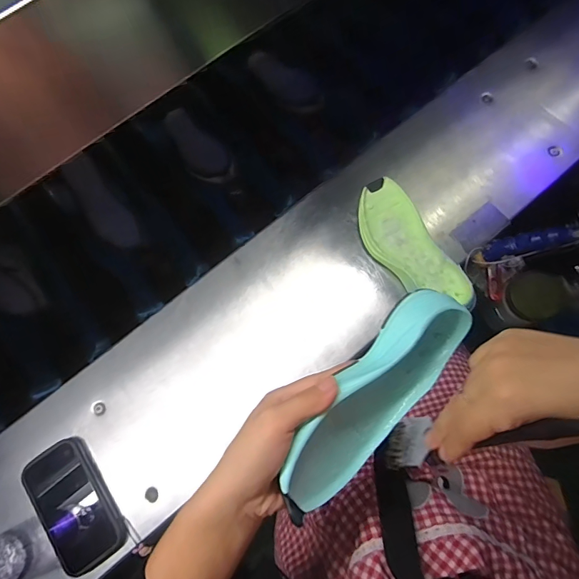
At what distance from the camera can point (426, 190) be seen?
2.021ft

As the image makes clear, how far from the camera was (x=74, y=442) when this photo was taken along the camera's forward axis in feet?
1.83

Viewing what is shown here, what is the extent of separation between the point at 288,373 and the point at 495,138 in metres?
0.51

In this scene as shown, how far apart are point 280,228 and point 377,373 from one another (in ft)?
1.22

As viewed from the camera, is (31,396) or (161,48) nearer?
(161,48)

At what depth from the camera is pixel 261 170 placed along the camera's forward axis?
77.6cm

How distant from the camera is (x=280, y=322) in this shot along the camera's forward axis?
582 mm

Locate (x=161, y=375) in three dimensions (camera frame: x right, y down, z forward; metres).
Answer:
(-0.179, 0.122, 0.577)

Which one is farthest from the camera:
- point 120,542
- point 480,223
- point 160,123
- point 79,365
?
point 160,123

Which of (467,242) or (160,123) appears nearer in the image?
(467,242)

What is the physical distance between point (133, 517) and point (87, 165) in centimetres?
52.9

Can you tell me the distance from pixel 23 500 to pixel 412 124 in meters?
0.79

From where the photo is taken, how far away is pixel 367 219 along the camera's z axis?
575mm

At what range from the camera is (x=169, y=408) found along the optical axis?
0.56 m

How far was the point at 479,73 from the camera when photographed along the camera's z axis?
0.69 meters

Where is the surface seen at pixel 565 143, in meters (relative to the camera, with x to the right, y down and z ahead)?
(0.454, -0.241, 0.623)

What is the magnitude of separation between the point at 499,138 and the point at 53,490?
839 millimetres

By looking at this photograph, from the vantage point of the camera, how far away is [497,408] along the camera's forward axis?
0.22 meters

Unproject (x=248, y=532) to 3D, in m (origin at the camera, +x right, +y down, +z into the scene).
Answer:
(-0.027, 0.165, 0.275)

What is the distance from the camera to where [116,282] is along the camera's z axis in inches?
26.13

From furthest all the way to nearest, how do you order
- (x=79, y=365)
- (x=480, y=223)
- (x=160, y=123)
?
(x=160, y=123) > (x=79, y=365) > (x=480, y=223)

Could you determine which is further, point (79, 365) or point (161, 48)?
point (79, 365)

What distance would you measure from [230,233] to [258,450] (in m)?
0.48
